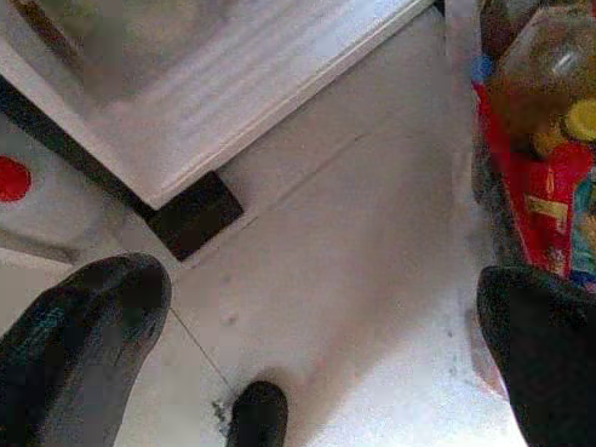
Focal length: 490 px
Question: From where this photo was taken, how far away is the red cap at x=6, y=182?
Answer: The red cap at x=6, y=182 sits 0.428 meters from the camera.

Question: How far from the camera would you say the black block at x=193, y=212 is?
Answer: The distance between the lens and the black block at x=193, y=212 is 0.624 meters.

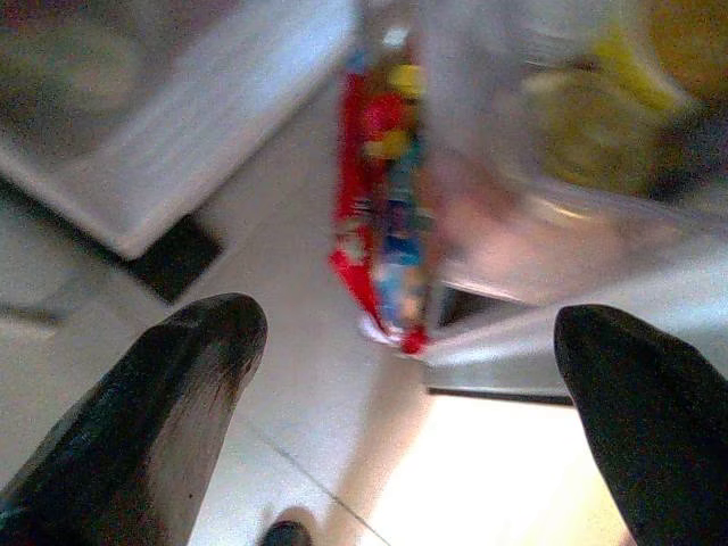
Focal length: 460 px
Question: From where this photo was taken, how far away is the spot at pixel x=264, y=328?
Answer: The spot at pixel x=264, y=328 sits 0.112 meters from the camera.

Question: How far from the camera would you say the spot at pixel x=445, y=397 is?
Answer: The distance between the lens and the spot at pixel x=445, y=397 is 0.661 meters.

